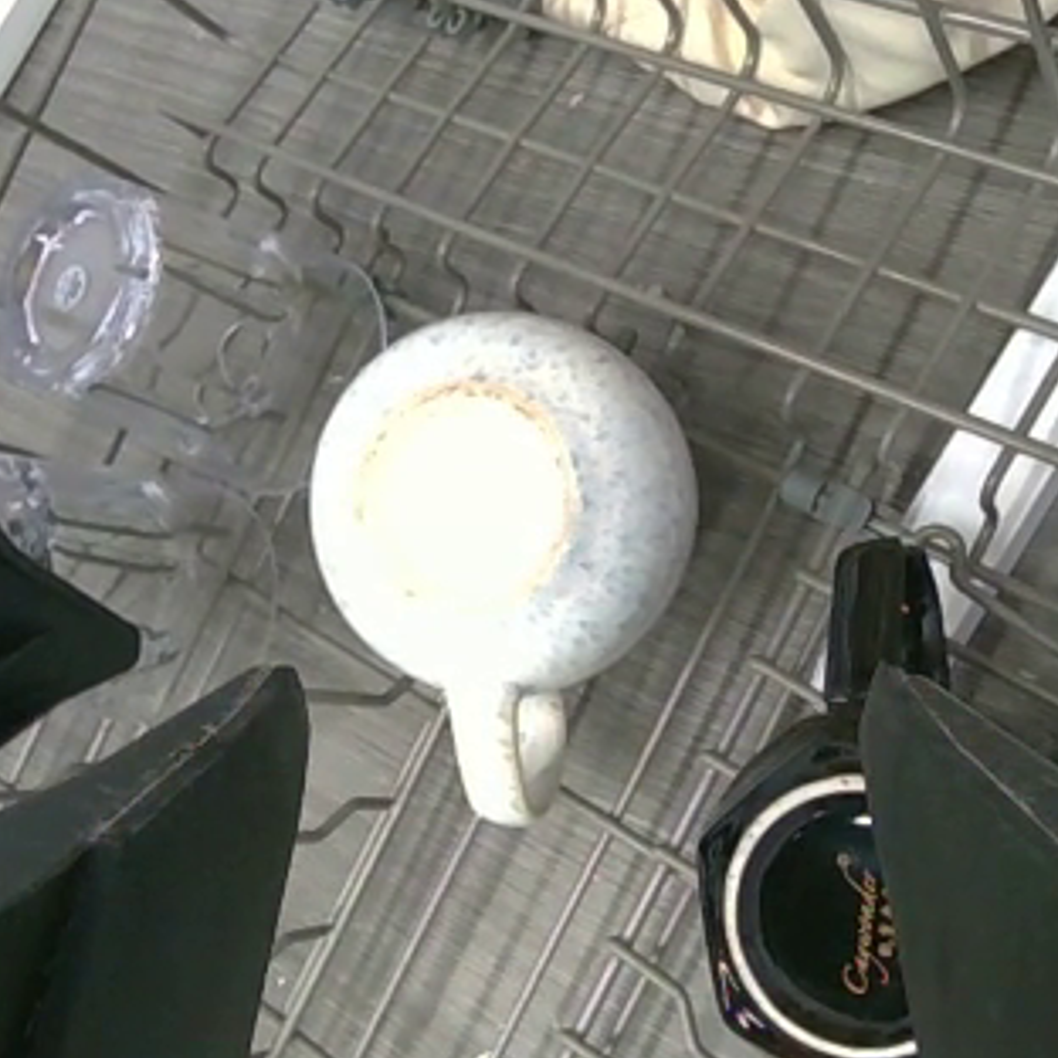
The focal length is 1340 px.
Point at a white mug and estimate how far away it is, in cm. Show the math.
Position in the image: (500, 490)
Edges: (395, 348), (609, 662)
Apparent span = sqrt((609 - 395)^2 + (662 - 348)^2) = 380 px
True span: about 9.0 cm
Distance from the camera = focal length * true span / apparent span = 1340 * 9.0 / 380 = 31.7 cm
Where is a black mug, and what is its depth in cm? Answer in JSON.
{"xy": [795, 907], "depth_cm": 22.6}
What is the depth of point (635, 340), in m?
0.432
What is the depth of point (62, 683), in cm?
33.6
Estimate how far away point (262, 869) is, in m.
0.134
